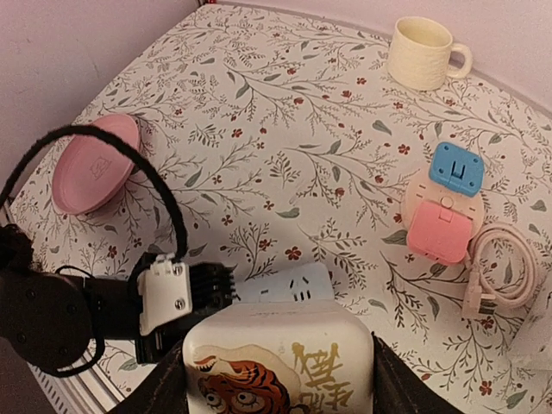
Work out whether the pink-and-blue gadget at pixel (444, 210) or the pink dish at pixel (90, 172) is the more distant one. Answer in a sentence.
Of the pair the pink-and-blue gadget at pixel (444, 210) and the pink dish at pixel (90, 172), the one farther out is the pink dish.

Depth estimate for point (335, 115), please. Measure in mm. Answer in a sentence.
The estimated depth of point (335, 115) from the camera is 404 mm.

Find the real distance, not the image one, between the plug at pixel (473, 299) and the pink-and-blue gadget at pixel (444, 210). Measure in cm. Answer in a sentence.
The estimated distance from the pink-and-blue gadget at pixel (444, 210) to the plug at pixel (473, 299) is 9.7 cm.

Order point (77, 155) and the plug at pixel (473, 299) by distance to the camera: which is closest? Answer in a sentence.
Looking at point (77, 155) and the plug at pixel (473, 299), the camera sits closer to the plug at pixel (473, 299).

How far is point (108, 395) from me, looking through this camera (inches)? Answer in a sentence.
The distance from the camera to point (108, 395) is 11.1 in.

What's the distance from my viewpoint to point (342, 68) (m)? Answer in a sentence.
The range from the camera to point (342, 68) is 0.444 m.

